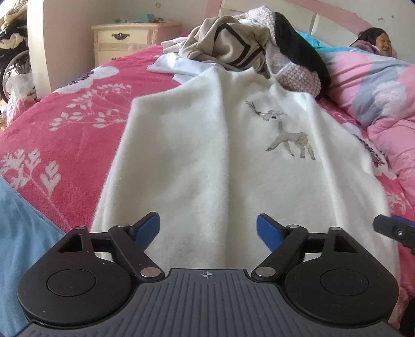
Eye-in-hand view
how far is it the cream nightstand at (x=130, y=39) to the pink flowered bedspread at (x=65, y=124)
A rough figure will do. 107 centimeters
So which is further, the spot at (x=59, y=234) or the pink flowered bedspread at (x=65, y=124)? the pink flowered bedspread at (x=65, y=124)
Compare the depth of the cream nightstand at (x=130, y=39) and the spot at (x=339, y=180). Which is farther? the cream nightstand at (x=130, y=39)
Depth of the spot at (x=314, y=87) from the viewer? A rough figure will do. 49 centimeters
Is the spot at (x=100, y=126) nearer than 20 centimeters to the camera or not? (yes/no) no
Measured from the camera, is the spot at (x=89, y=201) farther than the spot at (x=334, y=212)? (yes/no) no
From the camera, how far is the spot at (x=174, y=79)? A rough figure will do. 43 centimeters
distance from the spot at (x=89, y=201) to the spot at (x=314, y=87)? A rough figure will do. 62 centimeters
